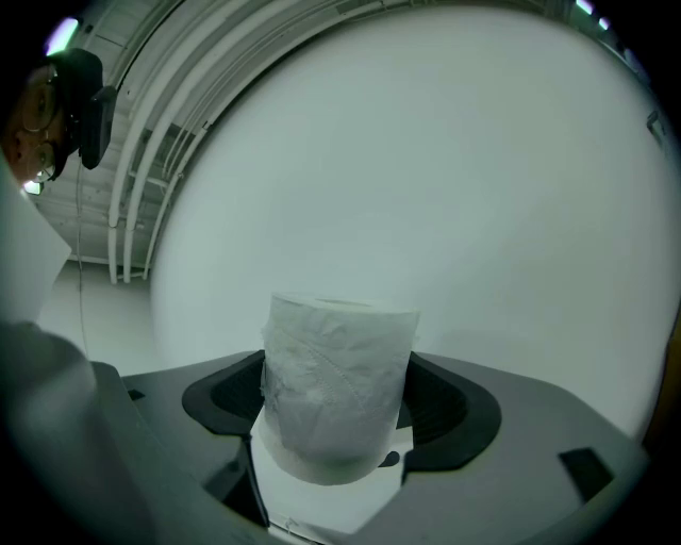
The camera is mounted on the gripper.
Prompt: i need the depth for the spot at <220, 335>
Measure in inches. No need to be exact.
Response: 14 in

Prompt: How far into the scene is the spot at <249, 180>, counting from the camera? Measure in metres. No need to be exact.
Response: 0.37 m

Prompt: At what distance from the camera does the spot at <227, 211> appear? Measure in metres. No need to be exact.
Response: 0.40 m

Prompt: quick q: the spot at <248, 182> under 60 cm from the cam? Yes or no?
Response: Yes

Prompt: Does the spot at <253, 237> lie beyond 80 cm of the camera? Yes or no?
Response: No

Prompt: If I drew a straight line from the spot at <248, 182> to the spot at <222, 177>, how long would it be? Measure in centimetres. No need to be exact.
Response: 22 cm

